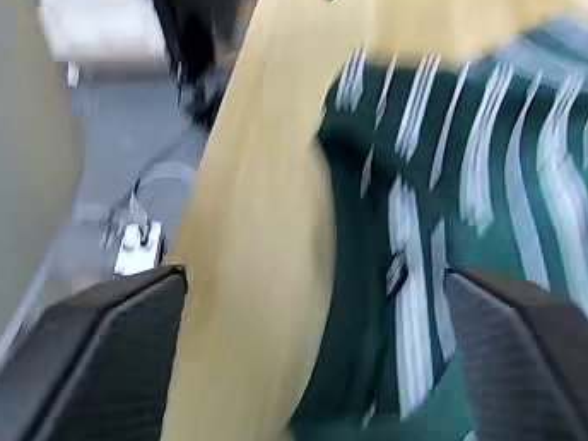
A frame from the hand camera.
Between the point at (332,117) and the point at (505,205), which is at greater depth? The point at (332,117).
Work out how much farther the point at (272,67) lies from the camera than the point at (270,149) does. 6.1 centimetres.
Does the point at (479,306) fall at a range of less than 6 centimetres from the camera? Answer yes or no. No.
